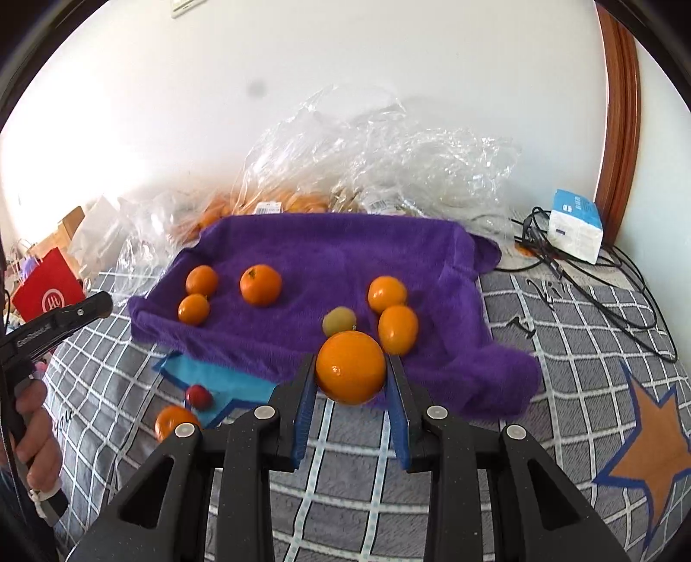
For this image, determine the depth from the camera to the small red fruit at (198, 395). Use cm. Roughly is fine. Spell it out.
Seventeen centimetres.
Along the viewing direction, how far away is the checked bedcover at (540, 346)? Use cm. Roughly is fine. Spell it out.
Eighteen centimetres.
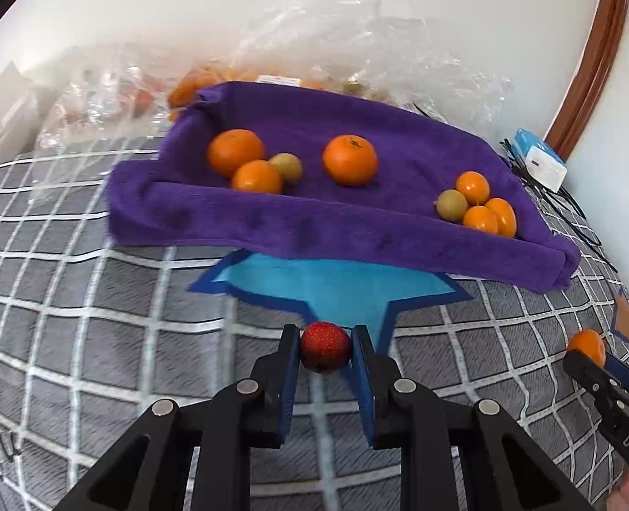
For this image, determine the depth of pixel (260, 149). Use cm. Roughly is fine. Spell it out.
Nineteen centimetres.
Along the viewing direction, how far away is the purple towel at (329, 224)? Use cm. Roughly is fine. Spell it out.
Fifteen centimetres.
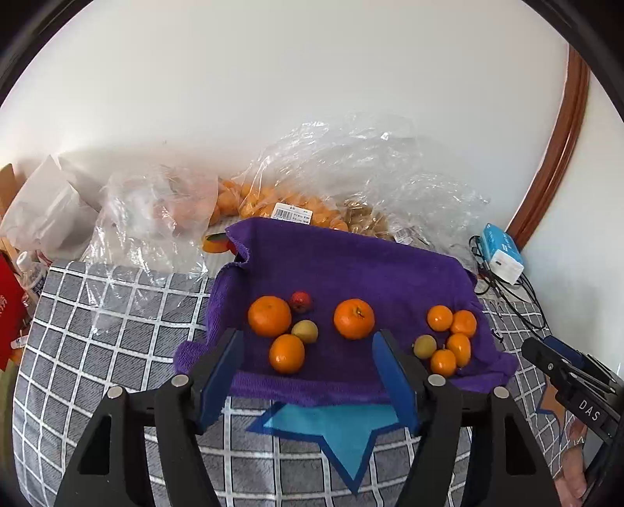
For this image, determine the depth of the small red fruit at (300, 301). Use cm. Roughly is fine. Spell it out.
Twenty-five centimetres.
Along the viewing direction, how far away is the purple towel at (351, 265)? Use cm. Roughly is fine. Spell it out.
Thirty-two centimetres.
